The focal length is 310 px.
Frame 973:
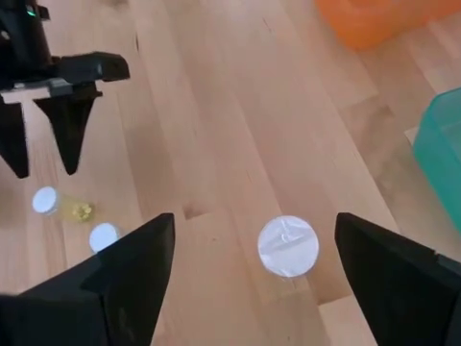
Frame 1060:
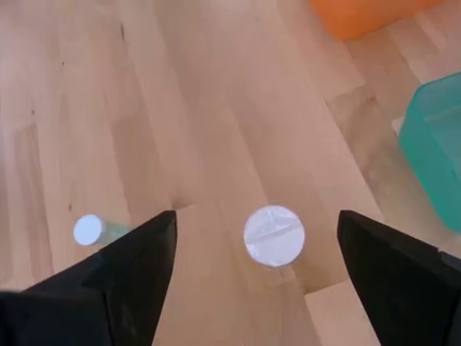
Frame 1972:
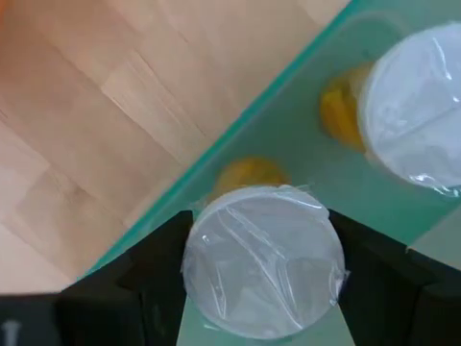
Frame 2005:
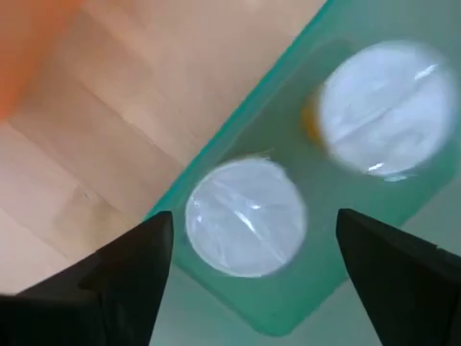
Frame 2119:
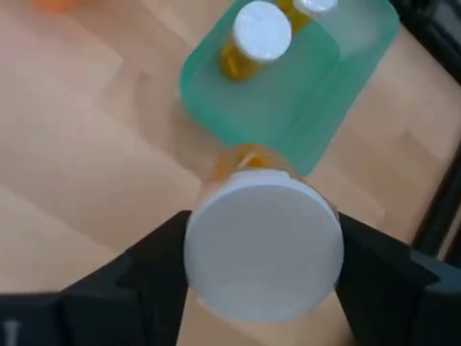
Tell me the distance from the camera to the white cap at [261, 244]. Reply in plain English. Estimated at 88mm.
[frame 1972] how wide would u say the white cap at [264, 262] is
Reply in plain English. Around 44mm across.
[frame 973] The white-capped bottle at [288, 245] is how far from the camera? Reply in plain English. Its depth is about 234mm.
